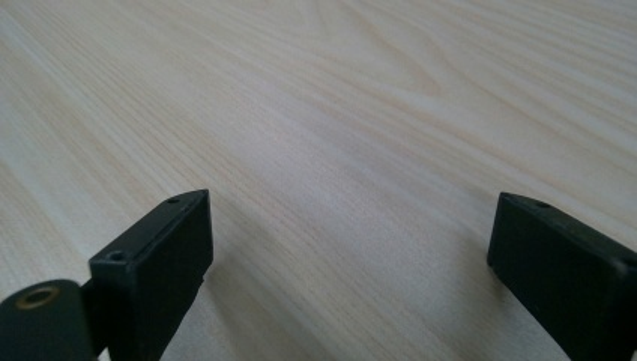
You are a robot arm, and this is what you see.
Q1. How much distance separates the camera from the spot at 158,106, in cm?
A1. 13.4 cm

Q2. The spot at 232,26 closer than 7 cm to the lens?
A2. No

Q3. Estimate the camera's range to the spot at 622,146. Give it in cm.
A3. 12.0 cm

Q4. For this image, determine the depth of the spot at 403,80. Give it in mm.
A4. 137 mm

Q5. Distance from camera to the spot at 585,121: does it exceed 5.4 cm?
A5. Yes

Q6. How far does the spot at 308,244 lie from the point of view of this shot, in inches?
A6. 4.2 in

